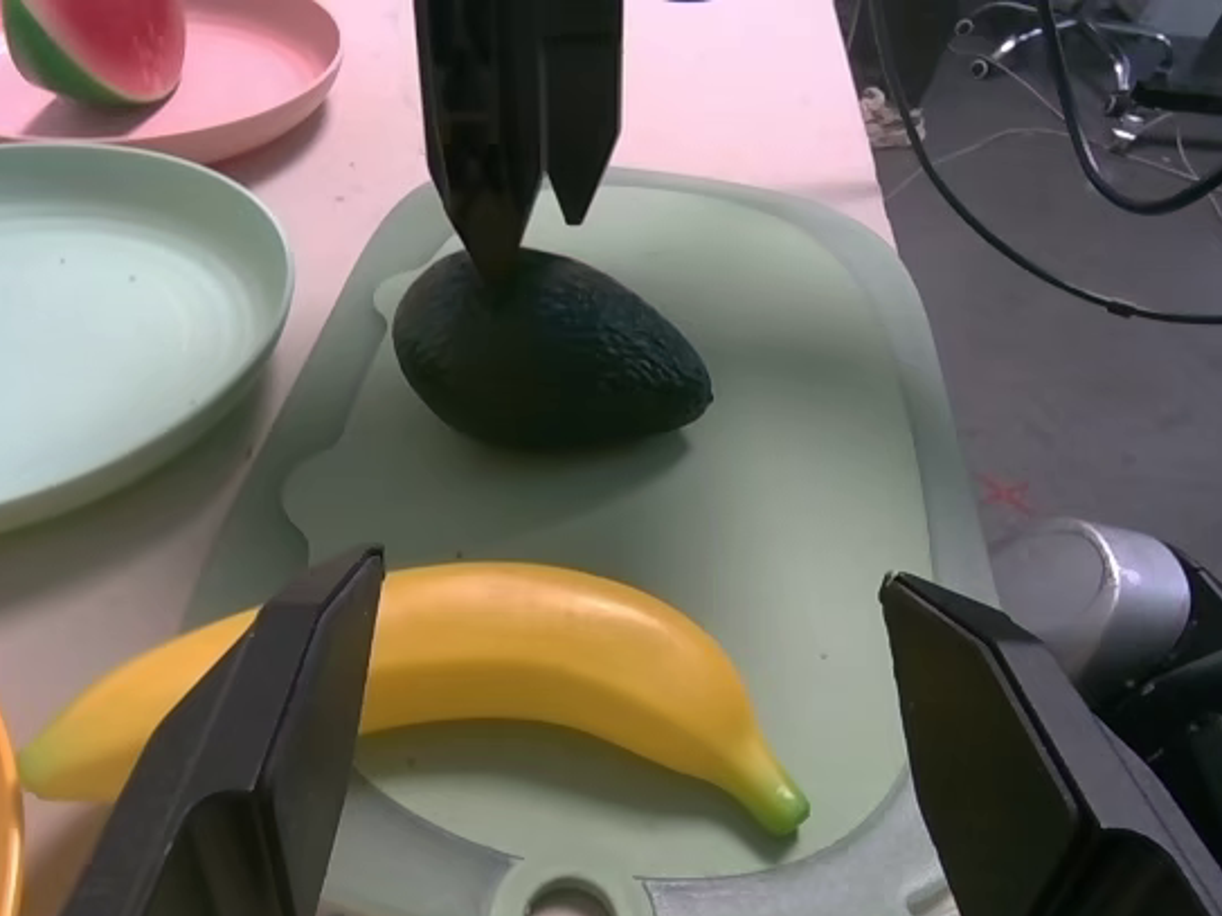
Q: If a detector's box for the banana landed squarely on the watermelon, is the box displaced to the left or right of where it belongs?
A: Left.
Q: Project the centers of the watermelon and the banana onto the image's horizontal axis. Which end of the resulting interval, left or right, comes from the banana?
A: Right.
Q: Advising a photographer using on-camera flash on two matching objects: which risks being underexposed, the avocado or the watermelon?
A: The watermelon.
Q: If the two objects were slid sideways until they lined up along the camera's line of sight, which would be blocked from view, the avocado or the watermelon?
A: The watermelon.
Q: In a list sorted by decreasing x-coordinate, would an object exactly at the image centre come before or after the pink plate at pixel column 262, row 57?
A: Before.
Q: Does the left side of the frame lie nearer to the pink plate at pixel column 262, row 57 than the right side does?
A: Yes.
